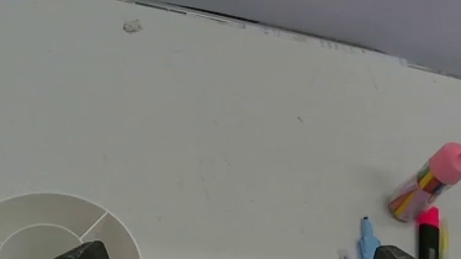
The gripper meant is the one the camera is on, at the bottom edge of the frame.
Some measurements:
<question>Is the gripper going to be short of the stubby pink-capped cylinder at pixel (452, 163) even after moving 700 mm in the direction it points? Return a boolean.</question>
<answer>false</answer>
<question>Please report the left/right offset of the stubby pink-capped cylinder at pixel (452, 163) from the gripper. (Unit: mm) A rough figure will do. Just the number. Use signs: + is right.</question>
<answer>222</answer>
